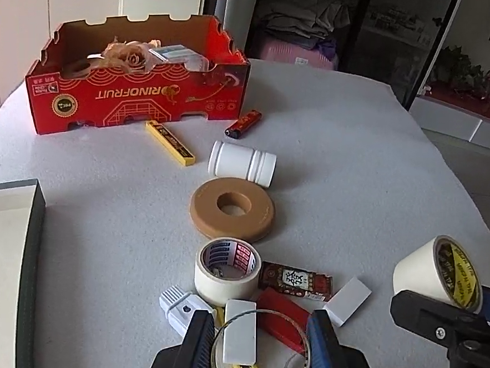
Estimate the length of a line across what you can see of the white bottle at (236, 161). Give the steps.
Physical span ≈ 6.7 cm
Opposite edges: (210, 156), (273, 170)
Span in the image = √((273 − 210)² + (170 − 156)²) = 65 px
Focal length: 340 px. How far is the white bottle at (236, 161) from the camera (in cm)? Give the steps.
Depth = focal length × physical span / span in the image = 340 × 6.7 / 65 = 35.0 cm
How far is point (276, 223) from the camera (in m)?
0.346
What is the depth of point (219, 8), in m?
0.841
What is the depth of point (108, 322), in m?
0.243
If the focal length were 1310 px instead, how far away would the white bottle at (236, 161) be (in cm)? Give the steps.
Depth = focal length × physical span / span in the image = 1310 × 6.7 / 65 = 135.0 cm
